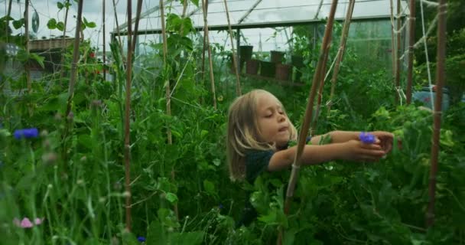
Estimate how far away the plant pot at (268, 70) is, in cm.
528.9
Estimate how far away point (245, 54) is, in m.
5.496
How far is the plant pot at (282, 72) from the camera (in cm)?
516.8
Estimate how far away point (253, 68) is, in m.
5.398
